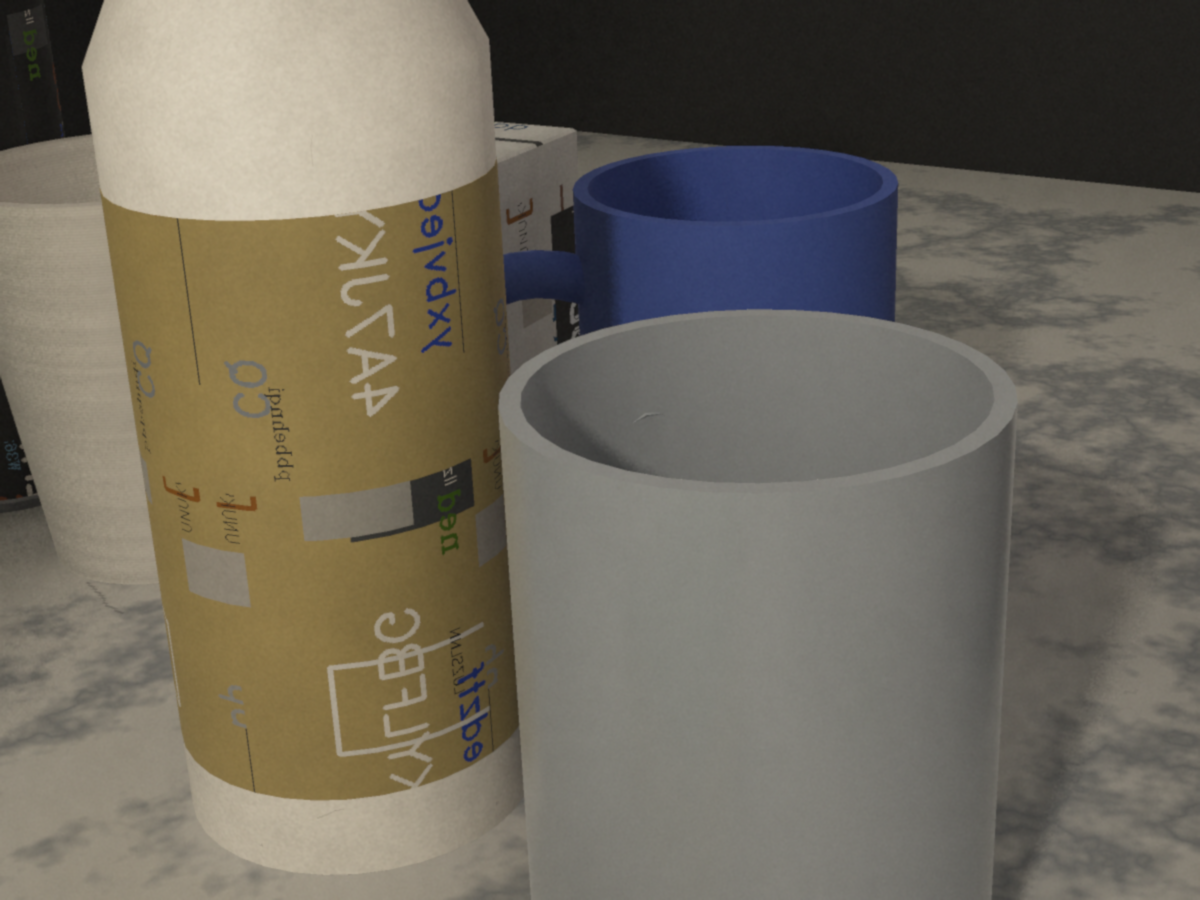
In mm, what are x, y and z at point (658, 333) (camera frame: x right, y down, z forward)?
(9, -18, 272)

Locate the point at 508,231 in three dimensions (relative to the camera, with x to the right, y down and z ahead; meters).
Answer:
(-0.025, -0.059, 0.479)

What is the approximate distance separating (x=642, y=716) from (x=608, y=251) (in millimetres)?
141

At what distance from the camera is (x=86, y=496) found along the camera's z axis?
1.313ft

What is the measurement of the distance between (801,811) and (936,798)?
0.067ft

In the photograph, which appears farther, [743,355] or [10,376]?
[10,376]

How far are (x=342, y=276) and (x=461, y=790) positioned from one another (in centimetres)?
9.5

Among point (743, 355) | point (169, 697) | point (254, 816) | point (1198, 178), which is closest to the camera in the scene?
point (743, 355)

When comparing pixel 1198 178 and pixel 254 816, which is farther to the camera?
pixel 1198 178

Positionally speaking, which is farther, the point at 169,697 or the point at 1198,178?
the point at 1198,178

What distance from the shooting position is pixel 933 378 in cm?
26.1

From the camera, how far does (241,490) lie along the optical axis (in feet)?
0.910

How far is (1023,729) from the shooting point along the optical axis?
337mm

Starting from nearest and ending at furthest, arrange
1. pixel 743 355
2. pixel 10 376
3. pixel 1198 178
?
pixel 743 355
pixel 10 376
pixel 1198 178

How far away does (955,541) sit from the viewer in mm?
224

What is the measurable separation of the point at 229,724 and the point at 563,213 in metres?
0.240

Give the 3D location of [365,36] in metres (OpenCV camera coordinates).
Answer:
(-0.034, -0.060, 0.257)

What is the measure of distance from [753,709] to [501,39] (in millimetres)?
666

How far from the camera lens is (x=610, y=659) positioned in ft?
0.748

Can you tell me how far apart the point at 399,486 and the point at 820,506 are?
0.291ft

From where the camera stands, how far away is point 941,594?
22.5 centimetres

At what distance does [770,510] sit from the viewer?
212 millimetres

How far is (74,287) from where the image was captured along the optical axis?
1.226 feet
